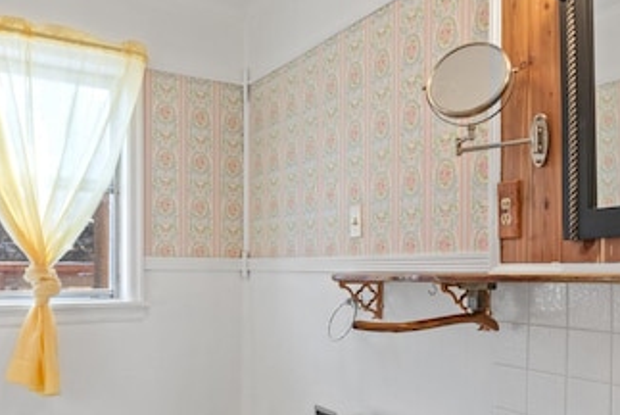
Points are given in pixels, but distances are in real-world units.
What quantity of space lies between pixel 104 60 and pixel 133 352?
123cm

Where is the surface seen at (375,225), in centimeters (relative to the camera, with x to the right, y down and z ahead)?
(23, 7, 209)

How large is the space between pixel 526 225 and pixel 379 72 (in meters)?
0.92

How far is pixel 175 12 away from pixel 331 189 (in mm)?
1180

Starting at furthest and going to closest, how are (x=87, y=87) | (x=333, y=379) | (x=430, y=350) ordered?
(x=87, y=87)
(x=333, y=379)
(x=430, y=350)

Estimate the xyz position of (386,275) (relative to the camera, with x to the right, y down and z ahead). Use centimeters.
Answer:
(22, 19, 165)

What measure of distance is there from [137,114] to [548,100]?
1.91 m

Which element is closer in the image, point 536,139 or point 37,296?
point 536,139

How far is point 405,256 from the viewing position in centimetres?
192

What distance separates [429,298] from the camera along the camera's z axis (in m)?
1.81

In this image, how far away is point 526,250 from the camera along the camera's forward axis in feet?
4.55

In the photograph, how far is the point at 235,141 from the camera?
3002 mm

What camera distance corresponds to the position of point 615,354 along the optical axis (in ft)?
4.07

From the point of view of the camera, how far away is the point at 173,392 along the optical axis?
2721 mm

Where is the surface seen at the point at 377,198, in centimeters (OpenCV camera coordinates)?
(24, -2, 209)

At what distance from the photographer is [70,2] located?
8.87ft

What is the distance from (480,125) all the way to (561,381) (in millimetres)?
703

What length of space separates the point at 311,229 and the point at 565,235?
1.29 meters

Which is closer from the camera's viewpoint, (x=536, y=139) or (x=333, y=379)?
(x=536, y=139)

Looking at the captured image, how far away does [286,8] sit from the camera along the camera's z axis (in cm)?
274

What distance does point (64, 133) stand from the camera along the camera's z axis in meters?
2.59

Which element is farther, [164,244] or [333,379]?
[164,244]

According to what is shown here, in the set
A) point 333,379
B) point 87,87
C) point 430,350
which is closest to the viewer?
point 430,350
